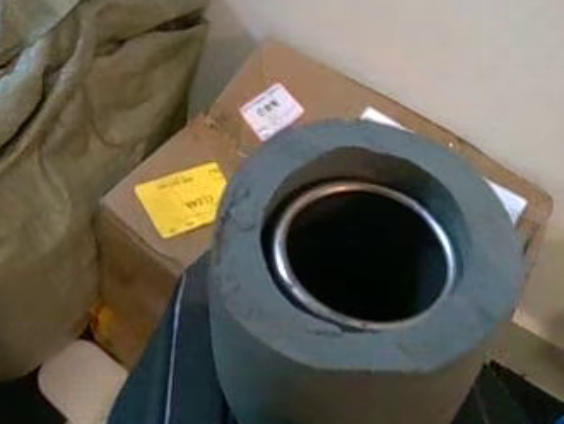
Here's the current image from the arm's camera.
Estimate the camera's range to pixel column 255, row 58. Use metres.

That's 0.794 metres.

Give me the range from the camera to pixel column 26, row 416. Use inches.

Looks like 32.8 inches.

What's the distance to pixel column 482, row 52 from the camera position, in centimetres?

69.1 centimetres.

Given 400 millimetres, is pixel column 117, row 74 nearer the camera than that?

no

